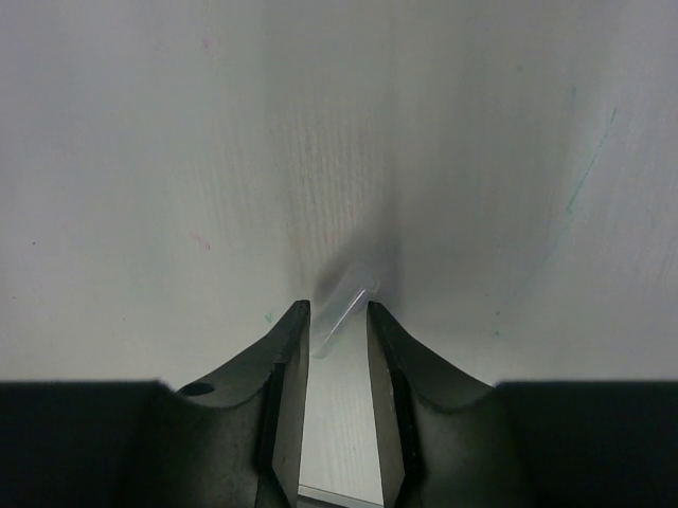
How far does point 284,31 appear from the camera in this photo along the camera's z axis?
0.121m

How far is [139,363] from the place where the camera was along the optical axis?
0.670ft

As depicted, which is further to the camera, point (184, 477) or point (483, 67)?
point (483, 67)

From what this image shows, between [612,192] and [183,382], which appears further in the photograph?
[183,382]

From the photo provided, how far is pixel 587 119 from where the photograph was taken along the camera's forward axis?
107 millimetres

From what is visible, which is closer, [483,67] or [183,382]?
[483,67]

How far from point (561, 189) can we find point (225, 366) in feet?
0.330

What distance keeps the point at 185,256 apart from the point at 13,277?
11.1 cm

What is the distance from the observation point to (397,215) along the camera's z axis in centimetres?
13.4

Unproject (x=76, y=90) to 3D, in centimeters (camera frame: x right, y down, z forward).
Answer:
(-9.8, -6.2, 15.0)

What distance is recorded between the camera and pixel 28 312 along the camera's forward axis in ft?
0.705

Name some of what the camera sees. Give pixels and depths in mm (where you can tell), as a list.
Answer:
- table (577, 185): 114 mm
- clear translucent cap (346, 300)

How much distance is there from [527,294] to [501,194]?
0.112 ft

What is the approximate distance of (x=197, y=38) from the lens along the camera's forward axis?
0.129 meters

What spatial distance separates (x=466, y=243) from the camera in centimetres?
13.1

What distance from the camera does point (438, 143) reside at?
0.121 meters

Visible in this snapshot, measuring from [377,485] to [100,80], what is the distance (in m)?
0.201

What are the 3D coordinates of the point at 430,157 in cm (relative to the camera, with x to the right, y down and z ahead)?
(2.6, -3.0, 12.3)
